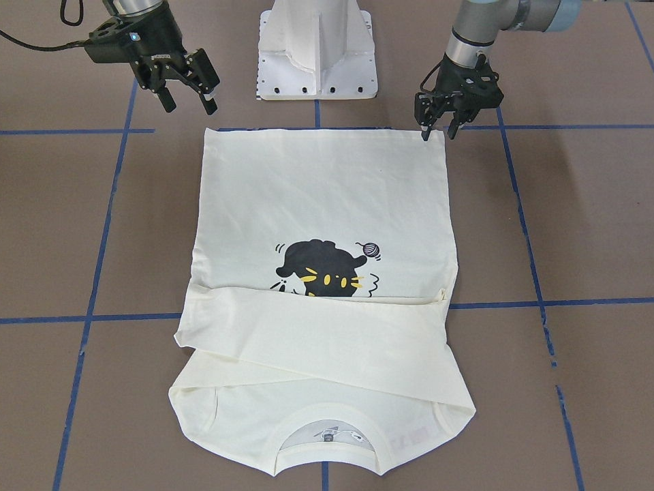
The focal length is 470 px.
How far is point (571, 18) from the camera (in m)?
0.762
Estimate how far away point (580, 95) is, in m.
1.067
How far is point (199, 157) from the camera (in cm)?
95.8
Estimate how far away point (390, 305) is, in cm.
82.8
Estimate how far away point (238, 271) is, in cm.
84.9
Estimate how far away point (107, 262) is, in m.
0.853
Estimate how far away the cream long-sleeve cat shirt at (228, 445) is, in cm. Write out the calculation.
Real size ≈ 18.7 cm
Edges: (178, 414), (278, 476)
Size in the image = √((278 − 178)² + (476 − 414)²) = 118 px
Depth = focal length × real size ÷ size in the image = 470 × 18.7 ÷ 118 = 74.5 cm
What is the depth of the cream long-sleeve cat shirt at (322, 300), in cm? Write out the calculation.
Real size ≈ 65.5 cm
Edges: (322, 128), (322, 473)
Size in the image = 473 − 128 = 345 px
Depth = focal length × real size ÷ size in the image = 470 × 65.5 ÷ 345 = 89.2 cm
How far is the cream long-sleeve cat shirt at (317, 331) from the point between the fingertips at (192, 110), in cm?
43.5
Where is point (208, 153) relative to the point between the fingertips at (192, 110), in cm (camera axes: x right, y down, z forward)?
-1.8, 4.4, 14.5
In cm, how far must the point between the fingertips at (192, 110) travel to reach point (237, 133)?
18.5
